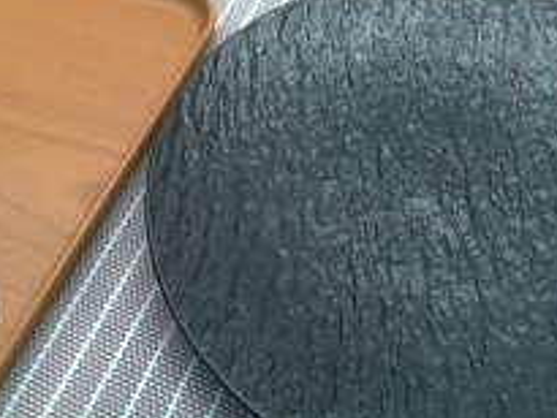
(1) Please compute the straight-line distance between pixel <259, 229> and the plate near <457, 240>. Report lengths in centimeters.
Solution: 7.0
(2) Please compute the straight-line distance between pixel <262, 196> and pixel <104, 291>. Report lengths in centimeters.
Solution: 6.9
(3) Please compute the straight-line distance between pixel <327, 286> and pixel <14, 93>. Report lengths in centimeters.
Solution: 17.2
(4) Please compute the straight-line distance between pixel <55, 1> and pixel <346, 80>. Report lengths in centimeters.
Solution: 16.4
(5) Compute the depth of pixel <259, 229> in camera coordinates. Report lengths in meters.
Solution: 0.216
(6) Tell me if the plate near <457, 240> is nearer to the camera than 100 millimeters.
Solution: no
